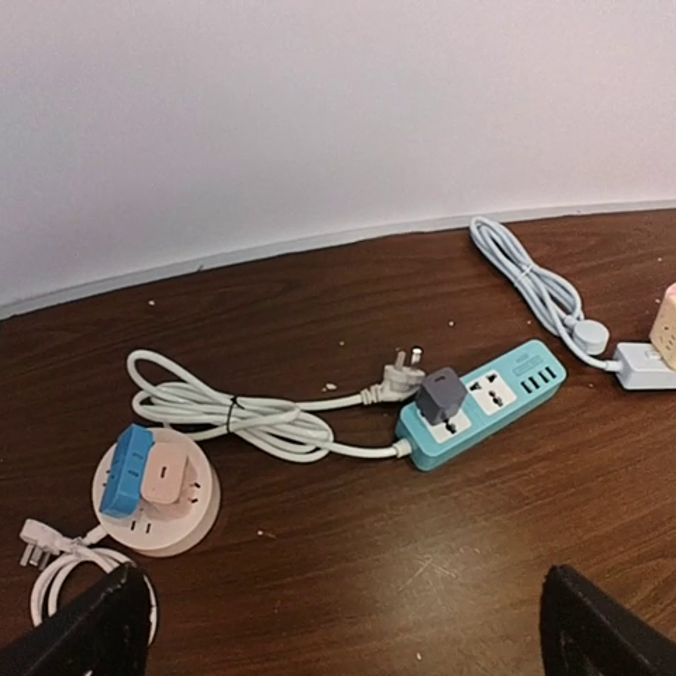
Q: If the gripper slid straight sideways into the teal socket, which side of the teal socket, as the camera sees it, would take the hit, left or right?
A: left
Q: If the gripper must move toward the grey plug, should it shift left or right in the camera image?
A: right
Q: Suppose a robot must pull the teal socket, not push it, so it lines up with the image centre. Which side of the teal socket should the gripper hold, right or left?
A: left
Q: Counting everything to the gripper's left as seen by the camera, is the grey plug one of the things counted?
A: no
